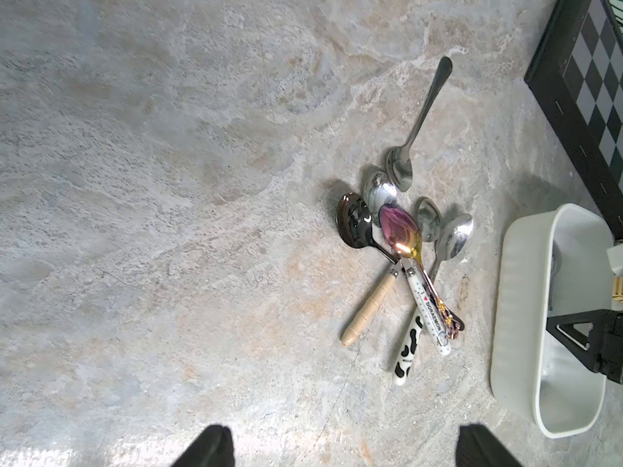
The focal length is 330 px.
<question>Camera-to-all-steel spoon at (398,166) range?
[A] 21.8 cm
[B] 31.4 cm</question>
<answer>B</answer>
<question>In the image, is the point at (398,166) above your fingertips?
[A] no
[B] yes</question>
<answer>B</answer>
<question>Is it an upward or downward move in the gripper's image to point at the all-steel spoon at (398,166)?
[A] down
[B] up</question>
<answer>B</answer>
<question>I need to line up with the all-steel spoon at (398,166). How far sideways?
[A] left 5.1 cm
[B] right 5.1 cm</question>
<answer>B</answer>
